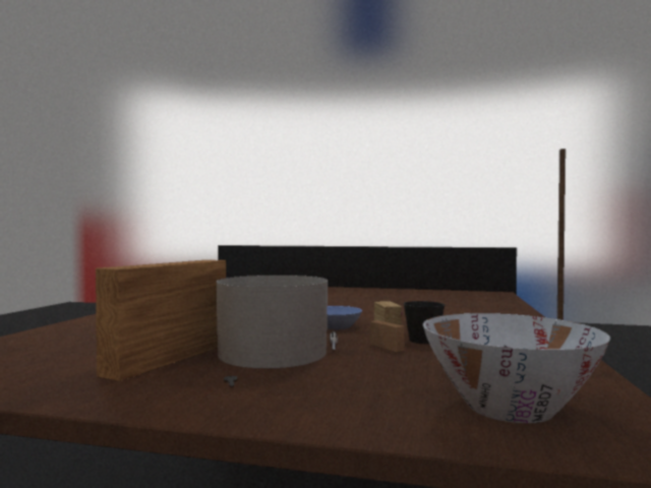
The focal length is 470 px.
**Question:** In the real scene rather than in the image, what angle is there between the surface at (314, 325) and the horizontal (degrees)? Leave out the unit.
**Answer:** 89

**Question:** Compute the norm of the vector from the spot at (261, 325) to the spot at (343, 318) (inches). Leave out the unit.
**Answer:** 12.5

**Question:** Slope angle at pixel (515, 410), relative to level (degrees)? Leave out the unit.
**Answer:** 55

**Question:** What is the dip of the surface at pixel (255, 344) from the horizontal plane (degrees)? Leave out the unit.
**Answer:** 88

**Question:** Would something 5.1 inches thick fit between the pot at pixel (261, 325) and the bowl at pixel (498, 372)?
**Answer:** Yes.

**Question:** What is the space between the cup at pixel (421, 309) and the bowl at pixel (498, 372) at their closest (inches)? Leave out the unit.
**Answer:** 8.4

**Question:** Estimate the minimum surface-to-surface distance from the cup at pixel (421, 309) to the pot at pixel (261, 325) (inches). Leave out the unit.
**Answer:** 6.7

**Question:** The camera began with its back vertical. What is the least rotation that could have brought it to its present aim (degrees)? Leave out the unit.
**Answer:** 1

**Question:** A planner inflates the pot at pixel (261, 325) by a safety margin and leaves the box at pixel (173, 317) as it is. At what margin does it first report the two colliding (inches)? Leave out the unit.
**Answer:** 0.5

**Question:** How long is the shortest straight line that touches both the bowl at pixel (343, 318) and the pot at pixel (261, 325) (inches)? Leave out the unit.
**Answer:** 4.2

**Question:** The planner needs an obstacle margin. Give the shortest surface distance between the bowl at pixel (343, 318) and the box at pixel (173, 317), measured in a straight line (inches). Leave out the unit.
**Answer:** 8.8

